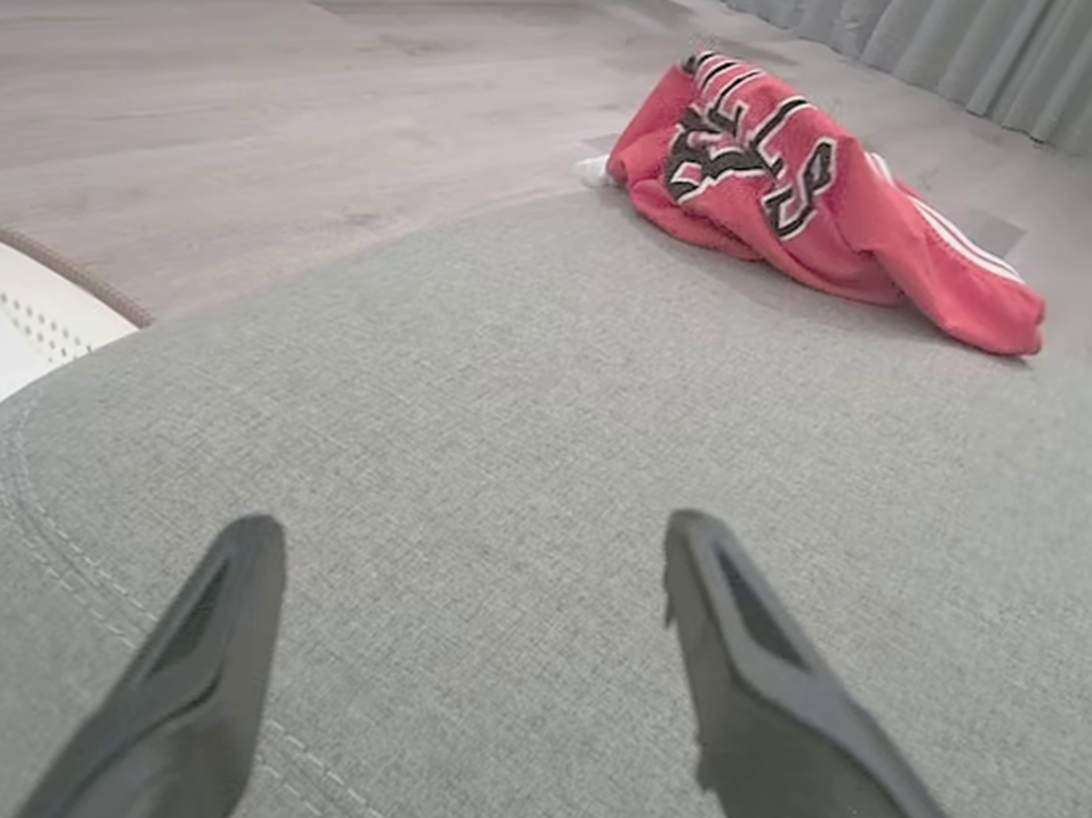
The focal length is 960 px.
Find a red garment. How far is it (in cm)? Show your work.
Location: (752, 177)
Endpoints: (645, 103), (1022, 355)
Apparent size = sqrt((1022 - 645)**2 + (355 - 103)**2) = 453 px
Physical size ~ 22.6 cm
Depth = focal length * physical size / apparent size = 960 * 22.6 / 453 = 47.9 cm
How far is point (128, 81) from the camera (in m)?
1.457
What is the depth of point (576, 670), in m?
0.237
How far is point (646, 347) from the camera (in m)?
0.363
